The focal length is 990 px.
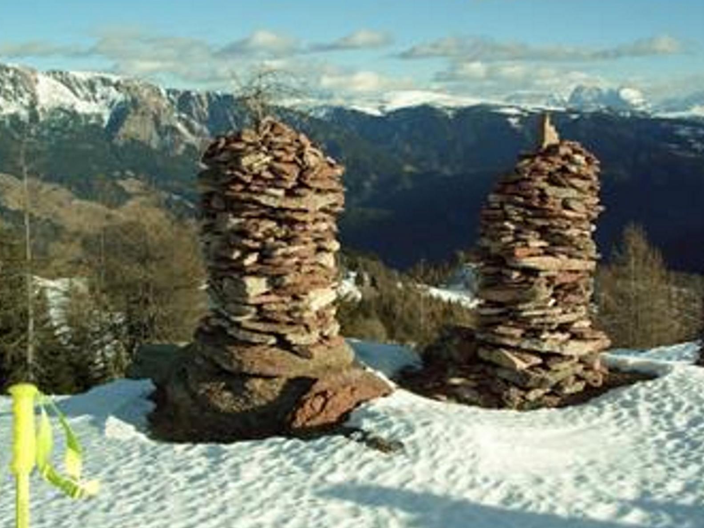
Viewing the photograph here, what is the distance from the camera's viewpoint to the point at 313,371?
62.9 ft

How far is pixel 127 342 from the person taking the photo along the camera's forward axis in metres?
46.5

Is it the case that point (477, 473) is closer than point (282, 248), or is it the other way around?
point (477, 473)

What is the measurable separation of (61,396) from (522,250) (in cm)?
1154

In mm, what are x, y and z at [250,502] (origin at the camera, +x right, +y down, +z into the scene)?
(-1489, 3485, 14508)

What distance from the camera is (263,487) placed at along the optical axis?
1508 centimetres

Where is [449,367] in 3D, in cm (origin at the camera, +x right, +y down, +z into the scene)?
(209, 220, 2127)

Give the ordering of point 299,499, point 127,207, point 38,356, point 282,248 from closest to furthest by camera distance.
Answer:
point 299,499, point 282,248, point 38,356, point 127,207

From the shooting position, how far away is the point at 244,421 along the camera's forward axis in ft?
61.0

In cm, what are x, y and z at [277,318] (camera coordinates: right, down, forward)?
(-144, 106, 1923)

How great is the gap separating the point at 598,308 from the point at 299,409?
166 ft

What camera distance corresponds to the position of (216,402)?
1892 cm

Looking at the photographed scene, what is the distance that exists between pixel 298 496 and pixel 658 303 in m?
46.5

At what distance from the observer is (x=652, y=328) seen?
185 feet

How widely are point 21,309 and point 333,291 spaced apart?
19411mm

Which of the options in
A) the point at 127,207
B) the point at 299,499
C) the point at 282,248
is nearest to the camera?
the point at 299,499

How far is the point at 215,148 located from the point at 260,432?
581 centimetres

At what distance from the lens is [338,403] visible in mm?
18024

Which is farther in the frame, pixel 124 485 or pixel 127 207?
pixel 127 207

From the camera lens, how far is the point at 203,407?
62.6ft

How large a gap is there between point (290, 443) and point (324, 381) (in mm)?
1905

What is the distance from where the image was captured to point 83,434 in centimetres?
1846

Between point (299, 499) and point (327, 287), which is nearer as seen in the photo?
point (299, 499)
